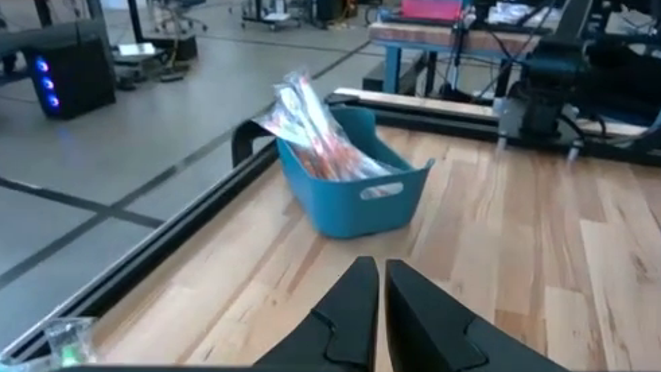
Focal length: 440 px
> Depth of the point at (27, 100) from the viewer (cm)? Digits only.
360.8
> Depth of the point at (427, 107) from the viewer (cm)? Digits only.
82.6
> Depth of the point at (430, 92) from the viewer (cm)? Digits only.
290.7
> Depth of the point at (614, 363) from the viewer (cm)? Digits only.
33.5
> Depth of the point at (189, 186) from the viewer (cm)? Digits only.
242.8
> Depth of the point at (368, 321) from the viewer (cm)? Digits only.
7.1
